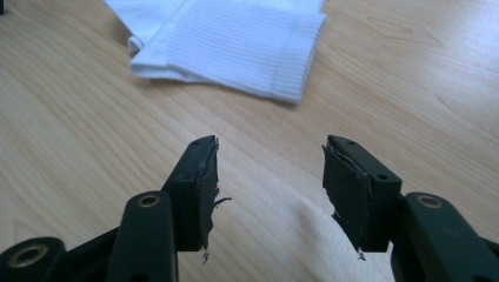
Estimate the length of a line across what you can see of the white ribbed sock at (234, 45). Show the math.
True size ≈ 11.7 cm
Opposite edges: (156, 32), (312, 58)
Size in pixels = √((312 - 156)² + (58 - 32)²) = 158 px
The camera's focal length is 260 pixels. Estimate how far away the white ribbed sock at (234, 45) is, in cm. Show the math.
Depth = focal length · true size / size in pixels = 260 · 11.7 / 158 = 19.3 cm
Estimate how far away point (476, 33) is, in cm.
19.5
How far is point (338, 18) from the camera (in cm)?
21.6
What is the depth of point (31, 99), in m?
0.203
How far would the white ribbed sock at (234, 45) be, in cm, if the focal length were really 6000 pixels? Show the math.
Depth = focal length · true size / size in pixels = 6000 · 11.7 / 158 = 444.3 cm
